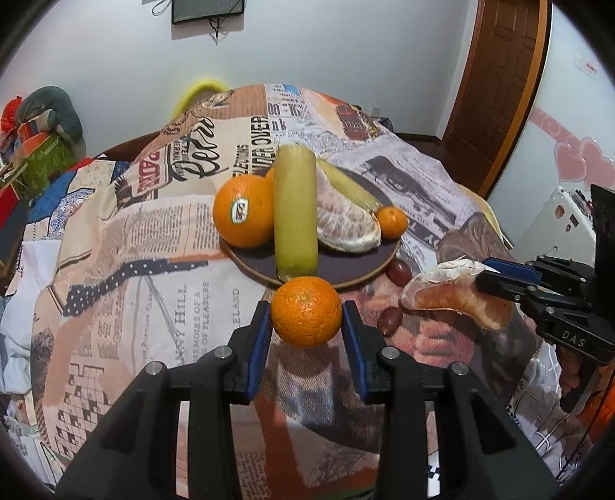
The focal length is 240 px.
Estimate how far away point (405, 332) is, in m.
0.17
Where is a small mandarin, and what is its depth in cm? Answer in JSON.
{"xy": [391, 221], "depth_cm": 21.8}
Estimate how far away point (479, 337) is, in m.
0.17
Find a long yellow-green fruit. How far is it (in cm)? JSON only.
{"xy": [295, 215], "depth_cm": 18.0}
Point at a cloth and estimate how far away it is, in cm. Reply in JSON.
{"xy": [135, 250], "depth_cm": 19.4}
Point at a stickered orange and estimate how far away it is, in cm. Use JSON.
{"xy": [243, 210], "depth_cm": 18.1}
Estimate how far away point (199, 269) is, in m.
0.20
